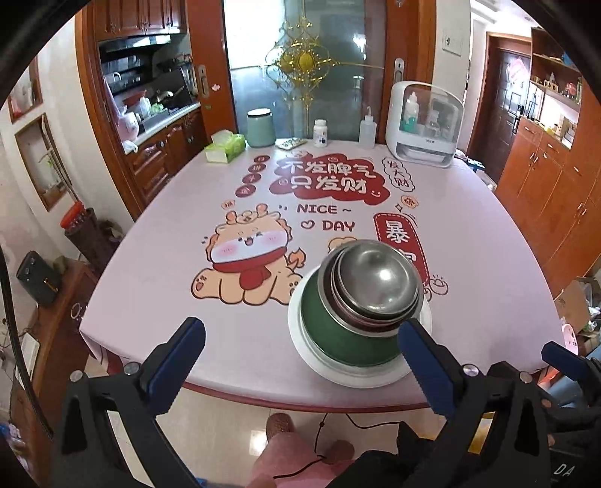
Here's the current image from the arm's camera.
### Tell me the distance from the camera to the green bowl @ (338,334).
27.5 cm

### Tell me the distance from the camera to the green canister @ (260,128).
74.9 cm

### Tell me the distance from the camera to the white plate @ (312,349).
29.4 cm

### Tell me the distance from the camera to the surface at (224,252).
45.1 cm

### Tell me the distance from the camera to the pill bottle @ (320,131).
74.1 cm

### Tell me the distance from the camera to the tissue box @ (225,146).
70.3 cm

